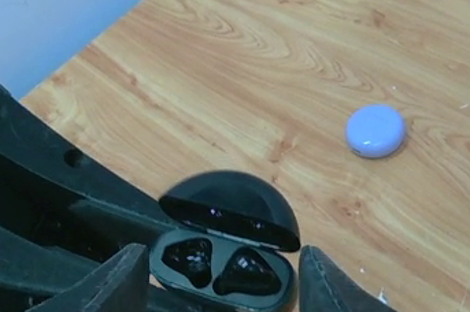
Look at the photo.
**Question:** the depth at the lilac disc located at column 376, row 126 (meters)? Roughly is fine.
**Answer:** Estimated at 0.45 m.

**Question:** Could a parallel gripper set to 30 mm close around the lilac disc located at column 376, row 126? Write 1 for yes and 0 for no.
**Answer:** 0

